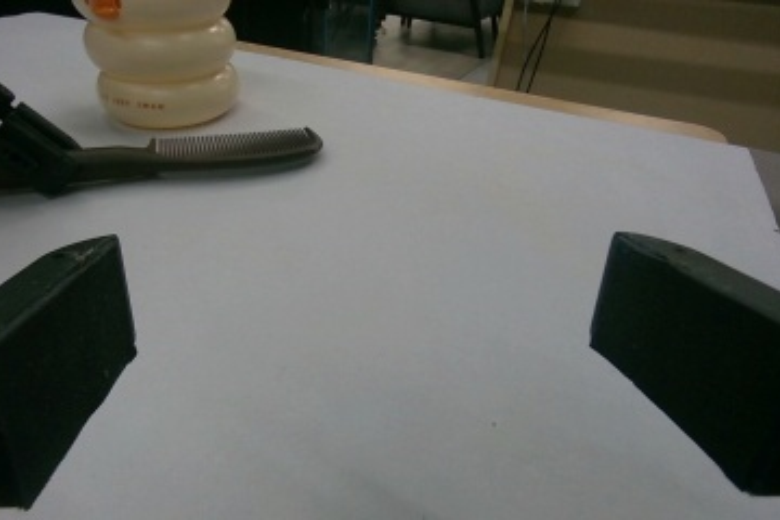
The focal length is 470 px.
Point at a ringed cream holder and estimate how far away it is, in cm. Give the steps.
Location: (159, 42)
Opposite edges: (96, 65), (230, 65)
Size in the image = 230 − 96 = 134 px
Actual size ≈ 8.9 cm
Distance = focal length × actual size ÷ size in the image = 470 × 8.9 ÷ 134 = 31.2 cm
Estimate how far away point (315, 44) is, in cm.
162.5
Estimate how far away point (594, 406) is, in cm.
16.0
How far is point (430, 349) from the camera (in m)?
0.179
